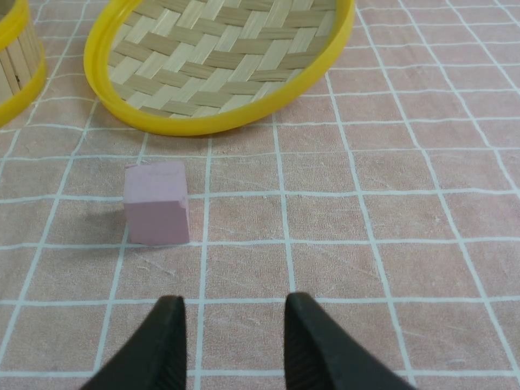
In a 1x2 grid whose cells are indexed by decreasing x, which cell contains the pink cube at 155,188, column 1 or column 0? column 1
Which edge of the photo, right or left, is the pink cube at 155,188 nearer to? left
